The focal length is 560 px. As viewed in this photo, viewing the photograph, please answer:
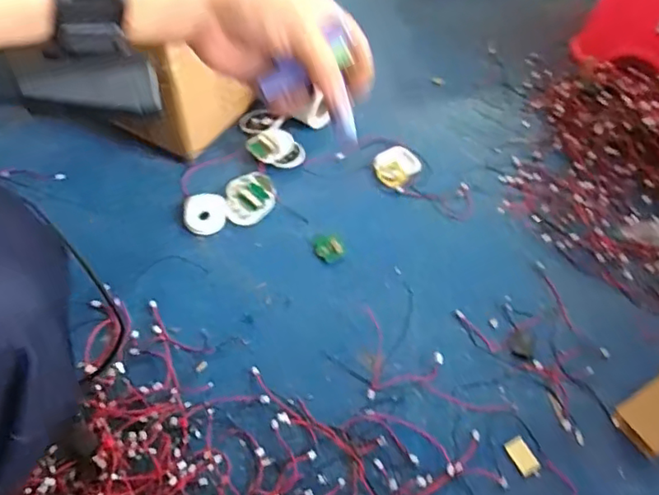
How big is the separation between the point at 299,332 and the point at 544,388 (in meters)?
0.266

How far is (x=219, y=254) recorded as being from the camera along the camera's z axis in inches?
27.00

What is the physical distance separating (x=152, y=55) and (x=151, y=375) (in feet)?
1.136

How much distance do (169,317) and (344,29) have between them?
40.2cm

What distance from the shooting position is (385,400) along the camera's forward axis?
57.9 cm

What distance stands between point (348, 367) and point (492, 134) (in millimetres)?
423

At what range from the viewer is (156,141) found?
732mm

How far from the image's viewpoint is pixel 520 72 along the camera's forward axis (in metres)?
0.896

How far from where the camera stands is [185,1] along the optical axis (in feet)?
1.000

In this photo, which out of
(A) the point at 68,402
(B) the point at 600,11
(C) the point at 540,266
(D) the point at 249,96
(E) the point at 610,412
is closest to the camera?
(A) the point at 68,402

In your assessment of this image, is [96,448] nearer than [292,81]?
No

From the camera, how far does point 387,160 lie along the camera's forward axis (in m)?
0.769

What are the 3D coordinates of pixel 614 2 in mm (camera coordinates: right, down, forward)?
(446, -382, 883)

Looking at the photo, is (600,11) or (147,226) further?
(600,11)

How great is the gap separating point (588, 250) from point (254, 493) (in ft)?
1.569

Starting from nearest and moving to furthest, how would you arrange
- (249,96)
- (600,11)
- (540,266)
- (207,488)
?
(207,488)
(540,266)
(249,96)
(600,11)

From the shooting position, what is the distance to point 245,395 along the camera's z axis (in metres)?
0.575

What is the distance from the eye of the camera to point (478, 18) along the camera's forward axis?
0.982m

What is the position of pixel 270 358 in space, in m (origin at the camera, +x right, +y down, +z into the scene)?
(-0.063, 0.119, 0.605)

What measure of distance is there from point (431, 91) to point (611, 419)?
530 millimetres

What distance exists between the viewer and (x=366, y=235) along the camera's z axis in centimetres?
69.5

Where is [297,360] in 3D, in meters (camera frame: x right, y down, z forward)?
(-0.034, 0.121, 0.605)

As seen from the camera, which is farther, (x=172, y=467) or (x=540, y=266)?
(x=540, y=266)
